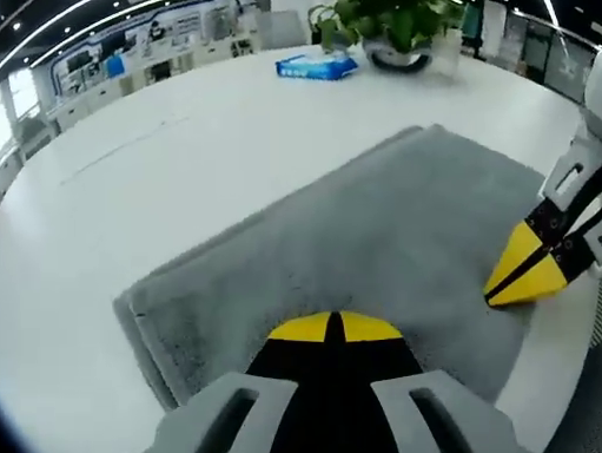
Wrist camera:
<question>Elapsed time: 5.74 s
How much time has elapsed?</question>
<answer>5.74 s</answer>
<question>camera to the spot at (395, 33) distance pls
In cm, please. Leave out the unit.</question>
<answer>38.3</answer>
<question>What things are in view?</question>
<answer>A folded gray cloth, a blue packet, a potted plant, a white table and two grippers with yellow tips are in view.</answer>
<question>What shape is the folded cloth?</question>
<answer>Roughly rectangular</answer>
<question>How much larger is the depth of the blue packet at (317, 66) than that of the white table at (153, 170), in cm? Leave out the unit.</question>
<answer>18.9</answer>
<question>Say whether the potted plant at (395, 10) sits closer to the lens than the towel at (366, 253) does.</question>
<answer>no</answer>
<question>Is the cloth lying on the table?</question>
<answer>Yes, the cloth is lying on the table.</answer>
